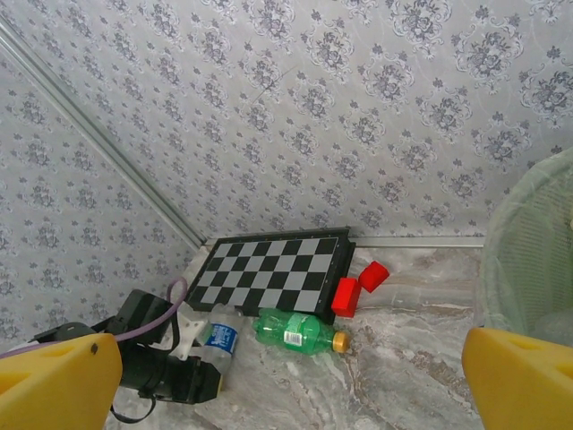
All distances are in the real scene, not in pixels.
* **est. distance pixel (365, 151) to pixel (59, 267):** 0.67 meters
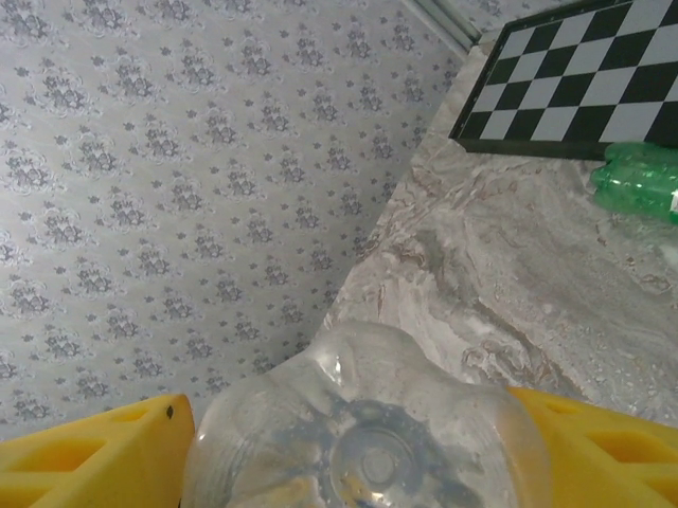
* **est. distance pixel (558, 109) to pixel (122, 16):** 0.55 meters
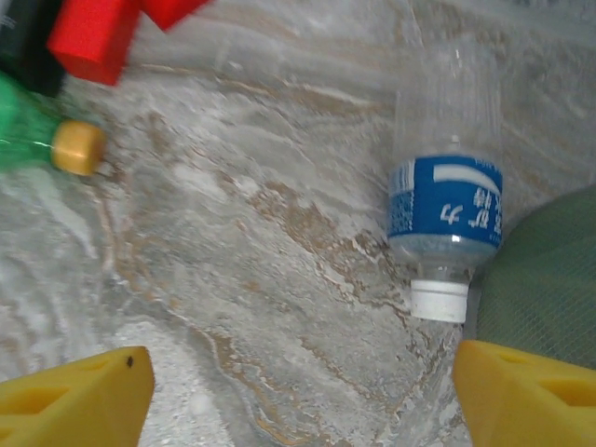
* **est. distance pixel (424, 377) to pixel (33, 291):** 0.24 meters
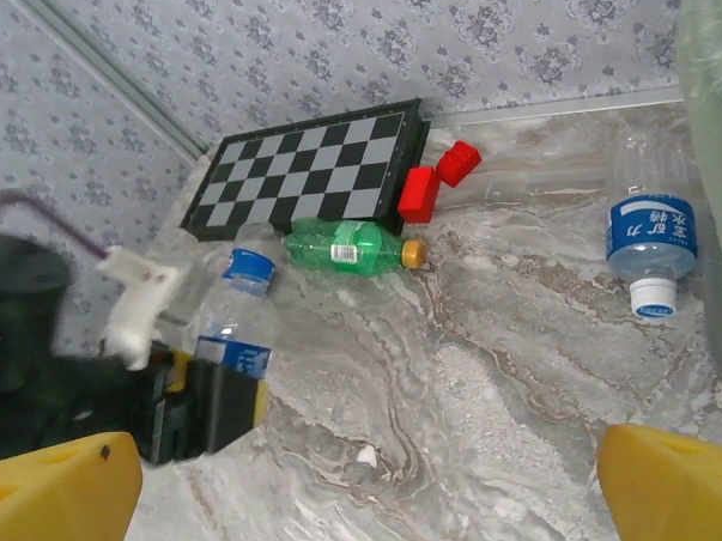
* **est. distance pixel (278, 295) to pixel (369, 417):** 0.21 meters
